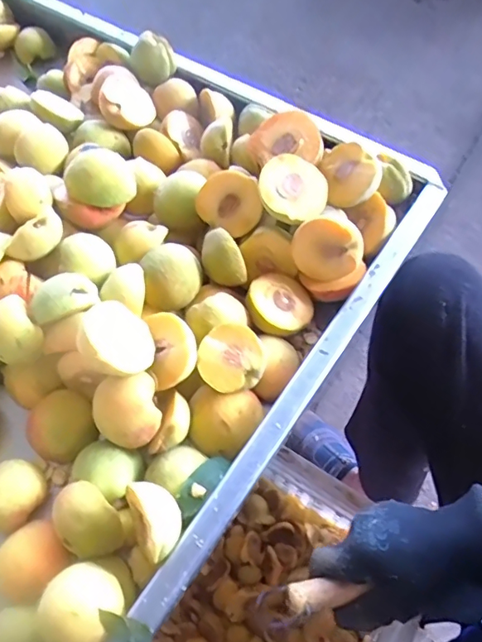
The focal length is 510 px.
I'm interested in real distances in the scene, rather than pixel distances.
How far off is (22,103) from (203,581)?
0.598 m

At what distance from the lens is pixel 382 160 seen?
53.4 cm

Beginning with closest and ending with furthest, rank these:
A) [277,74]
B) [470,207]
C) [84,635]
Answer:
[84,635]
[470,207]
[277,74]

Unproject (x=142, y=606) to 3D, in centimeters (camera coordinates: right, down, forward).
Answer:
(-6.7, 19.4, 34.3)

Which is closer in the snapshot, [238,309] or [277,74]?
[238,309]

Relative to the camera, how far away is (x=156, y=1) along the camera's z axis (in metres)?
1.532

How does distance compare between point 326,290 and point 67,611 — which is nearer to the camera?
point 67,611

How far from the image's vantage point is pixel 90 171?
487mm

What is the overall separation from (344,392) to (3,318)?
25.05 inches

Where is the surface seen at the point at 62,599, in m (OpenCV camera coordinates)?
(-0.119, 0.187, 0.339)

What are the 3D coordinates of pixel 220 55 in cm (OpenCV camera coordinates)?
(-6.1, -80.1, 152.6)

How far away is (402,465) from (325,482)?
0.383 feet

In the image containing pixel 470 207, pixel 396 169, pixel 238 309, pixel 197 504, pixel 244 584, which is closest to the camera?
pixel 197 504

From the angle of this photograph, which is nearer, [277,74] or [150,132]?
[150,132]

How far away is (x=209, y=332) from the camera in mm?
430

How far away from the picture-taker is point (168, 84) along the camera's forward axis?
620mm

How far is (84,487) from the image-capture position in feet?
1.260

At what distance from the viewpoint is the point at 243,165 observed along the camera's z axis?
558mm

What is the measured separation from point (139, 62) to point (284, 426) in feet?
1.618

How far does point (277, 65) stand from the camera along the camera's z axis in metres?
1.458

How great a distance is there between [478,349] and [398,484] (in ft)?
0.816

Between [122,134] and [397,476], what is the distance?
529 mm

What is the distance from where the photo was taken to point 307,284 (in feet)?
1.614
